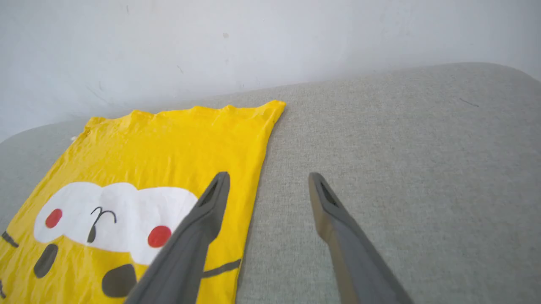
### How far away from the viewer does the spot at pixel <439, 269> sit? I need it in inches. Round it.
Somewhere near 6 inches.

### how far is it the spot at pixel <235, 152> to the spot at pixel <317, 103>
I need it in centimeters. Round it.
~14 centimeters

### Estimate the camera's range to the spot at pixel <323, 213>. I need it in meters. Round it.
0.08 meters, roughly.

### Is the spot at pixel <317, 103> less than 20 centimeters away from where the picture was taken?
no

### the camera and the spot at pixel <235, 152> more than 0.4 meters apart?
no

